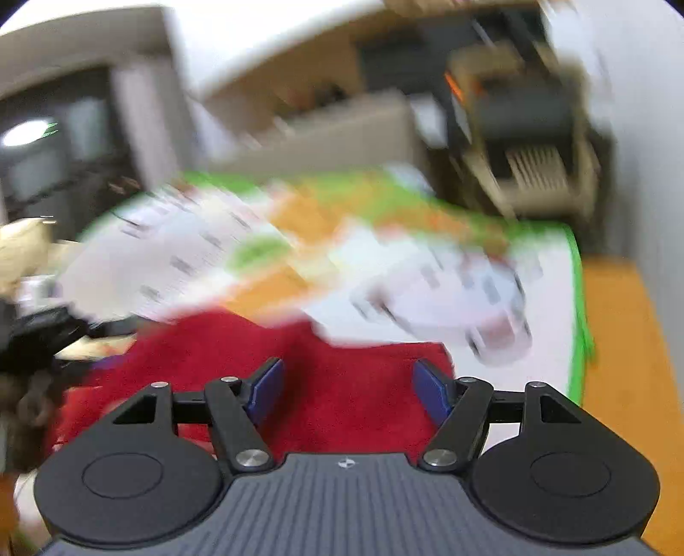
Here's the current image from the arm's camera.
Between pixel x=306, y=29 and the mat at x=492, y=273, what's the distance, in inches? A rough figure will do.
64 in
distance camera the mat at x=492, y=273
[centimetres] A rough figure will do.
37 cm
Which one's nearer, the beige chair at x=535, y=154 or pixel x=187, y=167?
The beige chair at x=535, y=154
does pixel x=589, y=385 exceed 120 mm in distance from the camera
Yes
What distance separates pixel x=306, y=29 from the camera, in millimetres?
1222 mm
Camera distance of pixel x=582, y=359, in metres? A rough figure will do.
0.21 m
